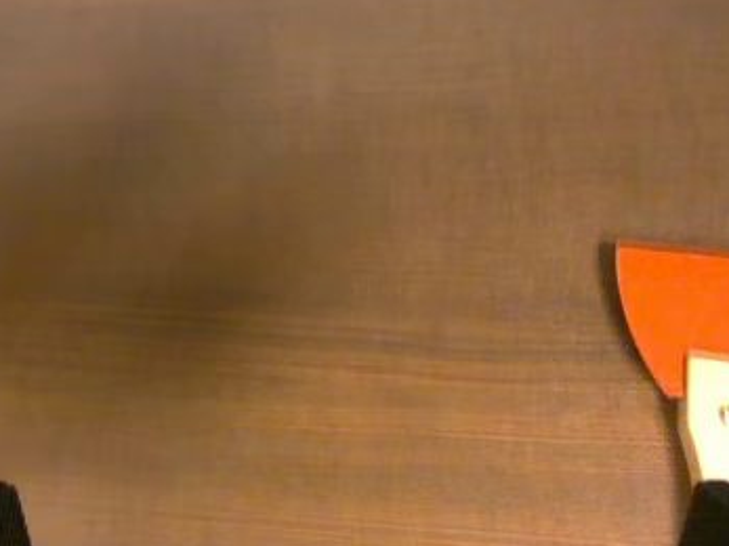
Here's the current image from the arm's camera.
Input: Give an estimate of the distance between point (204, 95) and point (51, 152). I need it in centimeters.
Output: About 10.5 centimeters.
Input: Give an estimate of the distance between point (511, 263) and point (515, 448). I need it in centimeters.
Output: About 9.4 centimeters.
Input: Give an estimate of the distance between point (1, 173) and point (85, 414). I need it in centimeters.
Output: About 18.0 centimeters.
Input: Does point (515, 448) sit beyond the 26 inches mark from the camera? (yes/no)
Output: No.
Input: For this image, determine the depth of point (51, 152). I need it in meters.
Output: About 0.429 meters.
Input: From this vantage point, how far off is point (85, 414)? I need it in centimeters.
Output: About 35.1 centimeters.
